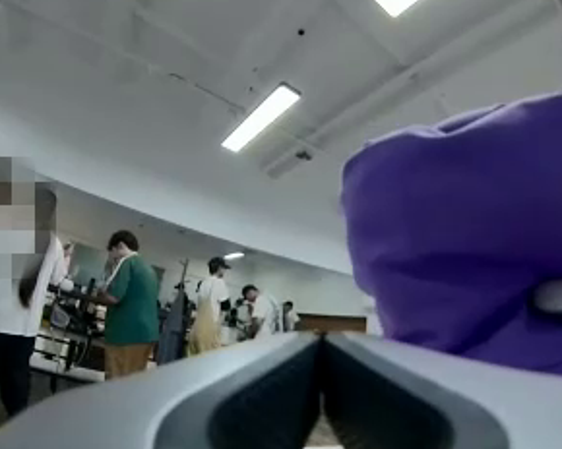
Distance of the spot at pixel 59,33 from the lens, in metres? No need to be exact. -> 2.67 metres.
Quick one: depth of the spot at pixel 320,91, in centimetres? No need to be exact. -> Close to 303 centimetres.
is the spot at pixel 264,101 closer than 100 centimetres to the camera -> nope
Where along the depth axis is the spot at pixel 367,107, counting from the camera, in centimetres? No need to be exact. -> Depth: 300 centimetres.
